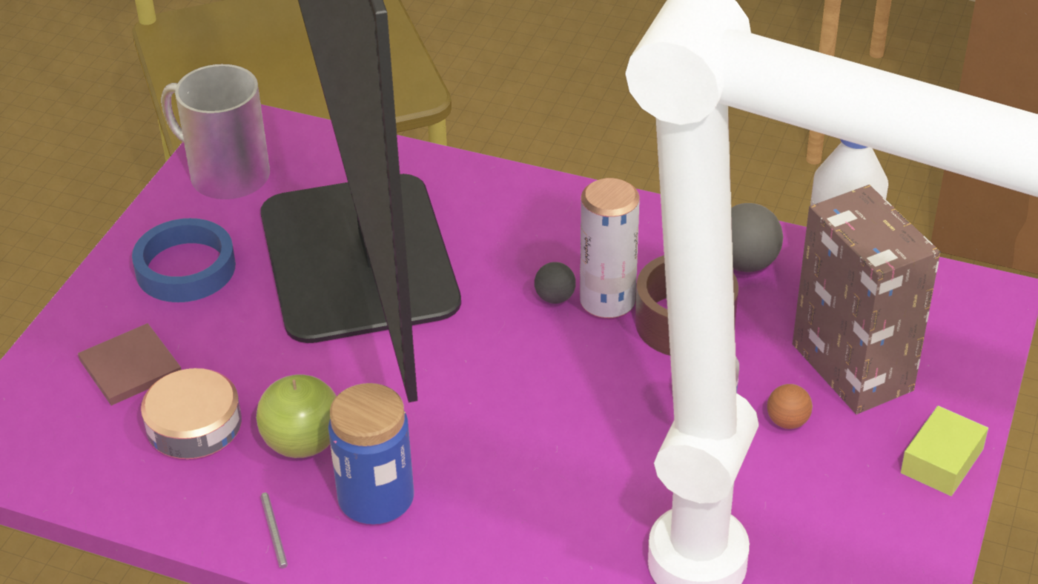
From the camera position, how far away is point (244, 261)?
1762 mm

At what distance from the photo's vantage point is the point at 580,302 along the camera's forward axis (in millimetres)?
1710

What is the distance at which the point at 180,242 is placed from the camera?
70.09 inches

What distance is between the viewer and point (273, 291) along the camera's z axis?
1.728 meters

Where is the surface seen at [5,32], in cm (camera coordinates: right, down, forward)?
(-107.2, -54.1, 373.2)

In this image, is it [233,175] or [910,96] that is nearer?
[910,96]

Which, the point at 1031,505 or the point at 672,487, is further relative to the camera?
the point at 1031,505

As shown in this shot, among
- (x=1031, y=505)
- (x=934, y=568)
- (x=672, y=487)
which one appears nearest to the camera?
(x=672, y=487)

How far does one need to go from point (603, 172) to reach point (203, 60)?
0.846 m

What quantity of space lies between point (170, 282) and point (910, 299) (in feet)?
2.265

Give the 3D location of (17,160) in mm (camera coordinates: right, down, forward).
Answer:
(-958, -251, 3415)

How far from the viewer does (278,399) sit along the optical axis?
5.025ft

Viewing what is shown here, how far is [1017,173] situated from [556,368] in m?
0.647

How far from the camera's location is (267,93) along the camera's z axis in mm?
2784

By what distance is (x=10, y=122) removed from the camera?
350.3 centimetres

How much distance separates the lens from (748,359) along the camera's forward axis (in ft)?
5.413

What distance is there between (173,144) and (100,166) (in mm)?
757
